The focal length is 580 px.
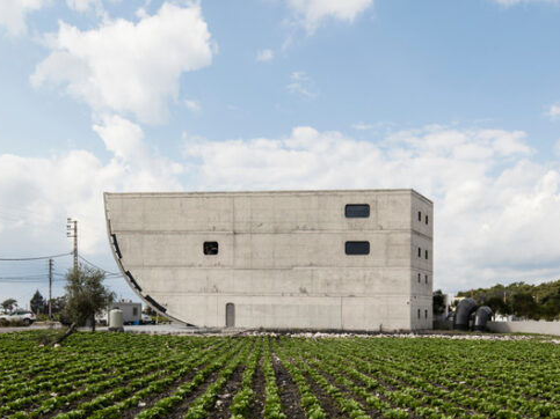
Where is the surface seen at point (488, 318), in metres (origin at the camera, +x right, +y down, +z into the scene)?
(22.27, 11.77, 65.53)

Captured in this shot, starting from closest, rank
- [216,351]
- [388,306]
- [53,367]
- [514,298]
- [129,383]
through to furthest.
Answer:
[129,383], [53,367], [216,351], [388,306], [514,298]

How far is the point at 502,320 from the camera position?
69784 millimetres

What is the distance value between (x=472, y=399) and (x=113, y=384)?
1136 centimetres

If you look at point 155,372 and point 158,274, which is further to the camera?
point 158,274

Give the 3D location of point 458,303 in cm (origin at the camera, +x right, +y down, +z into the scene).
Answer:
(1974, 1054, 6757)

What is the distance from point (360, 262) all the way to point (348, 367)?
1293 inches

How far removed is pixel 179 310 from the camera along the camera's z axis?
5809 centimetres

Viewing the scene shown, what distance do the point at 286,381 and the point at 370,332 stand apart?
115 feet

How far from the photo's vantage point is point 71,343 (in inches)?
1472

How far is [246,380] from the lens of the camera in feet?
69.5

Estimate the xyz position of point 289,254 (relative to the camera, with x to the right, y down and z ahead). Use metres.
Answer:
(0.79, 4.42, 57.75)

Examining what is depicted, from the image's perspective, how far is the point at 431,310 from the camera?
6668 cm

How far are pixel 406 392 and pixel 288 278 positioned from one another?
130ft

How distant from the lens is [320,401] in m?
17.5

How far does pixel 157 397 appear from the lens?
17757 mm

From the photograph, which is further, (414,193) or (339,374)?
(414,193)

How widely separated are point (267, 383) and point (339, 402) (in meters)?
4.34

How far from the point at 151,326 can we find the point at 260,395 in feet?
144

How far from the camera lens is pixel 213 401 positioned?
16940 mm

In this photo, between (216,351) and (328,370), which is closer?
(328,370)

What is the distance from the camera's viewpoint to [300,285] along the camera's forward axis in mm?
57515

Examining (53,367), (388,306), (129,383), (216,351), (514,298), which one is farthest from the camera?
(514,298)
